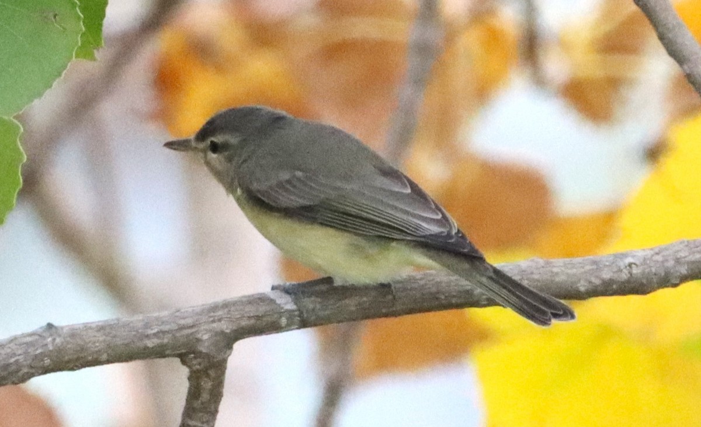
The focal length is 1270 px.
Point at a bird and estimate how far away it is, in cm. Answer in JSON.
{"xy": [346, 206], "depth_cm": 33.5}
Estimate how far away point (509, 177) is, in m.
0.40
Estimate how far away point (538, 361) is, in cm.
29.8
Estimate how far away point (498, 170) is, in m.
0.40
